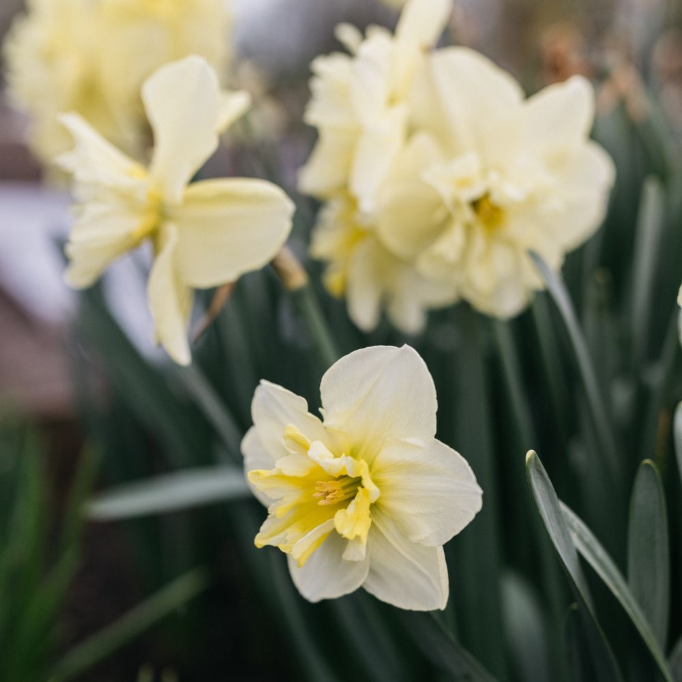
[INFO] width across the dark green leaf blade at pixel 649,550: 1.2 centimetres.
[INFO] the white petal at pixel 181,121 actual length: 4.8 centimetres.
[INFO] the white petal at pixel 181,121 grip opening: 2.3 centimetres.
